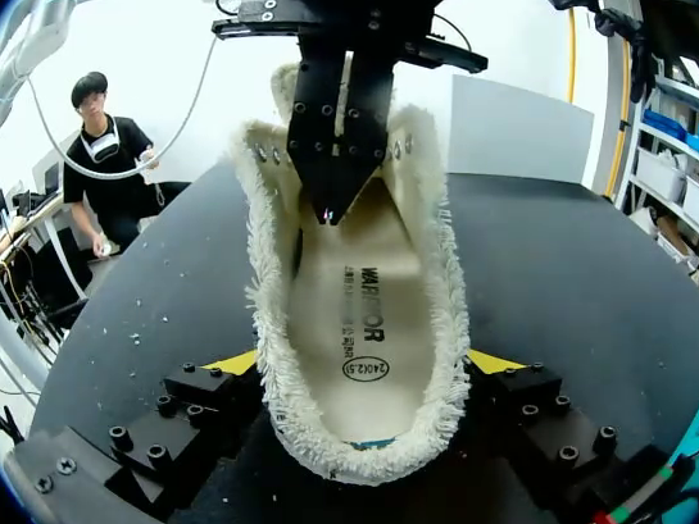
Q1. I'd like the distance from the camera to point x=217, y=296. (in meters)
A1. roughly 0.163 meters

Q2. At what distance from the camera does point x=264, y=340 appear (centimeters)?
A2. roughly 7.7 centimeters

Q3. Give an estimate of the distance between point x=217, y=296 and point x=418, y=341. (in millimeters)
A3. roughly 131 millimeters

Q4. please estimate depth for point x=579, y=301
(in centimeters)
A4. roughly 13.5 centimeters

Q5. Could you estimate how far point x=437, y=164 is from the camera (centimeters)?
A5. roughly 9.7 centimeters

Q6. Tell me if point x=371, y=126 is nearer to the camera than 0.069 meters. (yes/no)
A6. no

